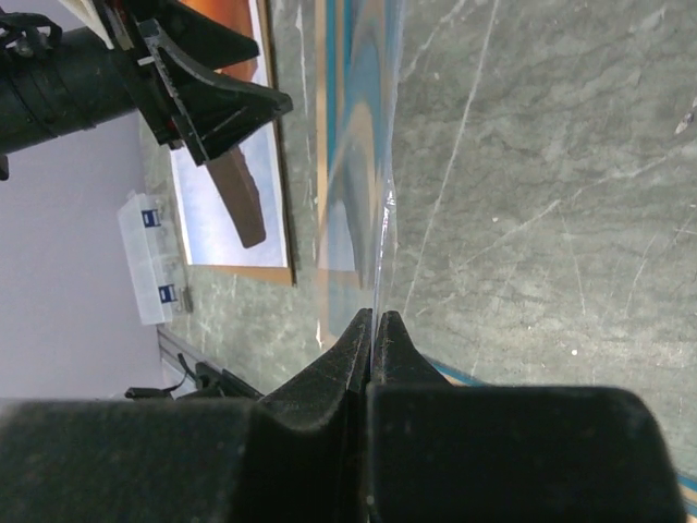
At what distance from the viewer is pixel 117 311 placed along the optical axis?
2.875ft

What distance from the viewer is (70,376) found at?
2.773ft

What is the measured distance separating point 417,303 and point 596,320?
143 millimetres

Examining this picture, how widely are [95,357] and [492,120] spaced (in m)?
0.821

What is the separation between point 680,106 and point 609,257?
83 mm

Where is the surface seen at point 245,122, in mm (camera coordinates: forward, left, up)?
(357, 75, 102)

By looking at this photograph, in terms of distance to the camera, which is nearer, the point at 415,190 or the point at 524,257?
the point at 524,257

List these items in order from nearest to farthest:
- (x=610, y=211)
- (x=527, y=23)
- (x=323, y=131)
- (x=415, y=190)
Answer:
1. (x=610, y=211)
2. (x=527, y=23)
3. (x=415, y=190)
4. (x=323, y=131)

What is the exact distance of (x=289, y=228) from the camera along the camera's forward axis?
505 millimetres

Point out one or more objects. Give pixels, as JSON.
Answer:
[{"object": "clear pane", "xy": [386, 217]}]

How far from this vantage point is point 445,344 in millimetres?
356

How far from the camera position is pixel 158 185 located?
0.805m

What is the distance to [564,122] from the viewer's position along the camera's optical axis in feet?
0.837

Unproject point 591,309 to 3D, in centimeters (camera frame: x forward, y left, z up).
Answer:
(25.9, -14.1, -2.8)

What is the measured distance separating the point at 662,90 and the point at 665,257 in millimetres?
83

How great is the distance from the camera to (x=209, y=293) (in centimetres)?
70.7

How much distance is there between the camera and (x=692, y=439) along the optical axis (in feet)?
0.744

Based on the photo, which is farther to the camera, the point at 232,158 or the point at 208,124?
the point at 232,158
